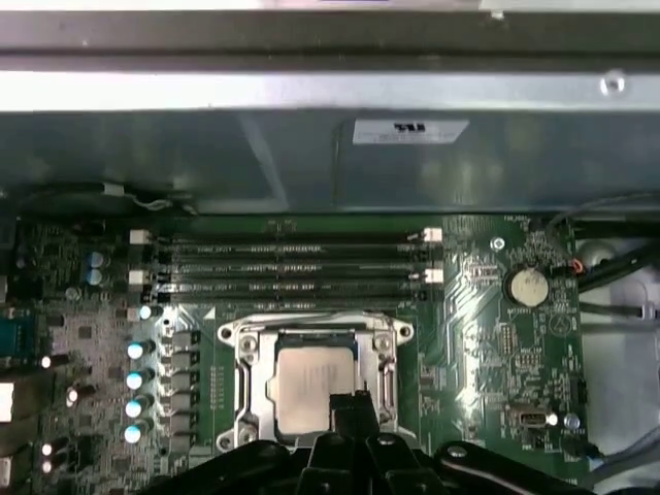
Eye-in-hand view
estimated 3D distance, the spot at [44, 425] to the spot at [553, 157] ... 10.3 in
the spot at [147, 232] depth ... 8.1 in
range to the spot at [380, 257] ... 8.6 in
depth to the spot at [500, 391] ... 8.5 in
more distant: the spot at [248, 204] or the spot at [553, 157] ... the spot at [248, 204]
